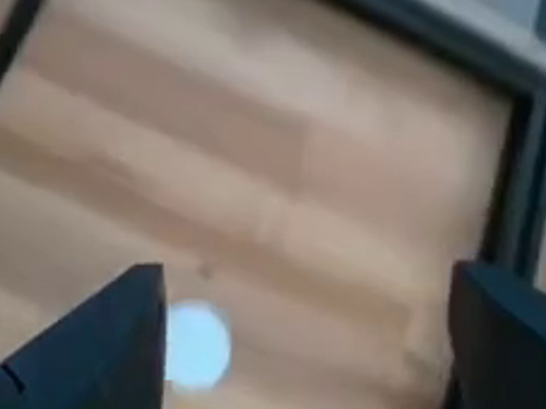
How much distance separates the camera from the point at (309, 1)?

I'd estimate 0.387 m.

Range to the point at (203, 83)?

0.355 m, roughly.

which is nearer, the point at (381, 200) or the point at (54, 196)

The point at (54, 196), by the look of it.

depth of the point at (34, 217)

0.312 m from the camera.

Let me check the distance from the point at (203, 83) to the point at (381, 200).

Roughly 0.102 m.

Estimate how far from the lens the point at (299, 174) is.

It's roughly 0.363 m from the lens.

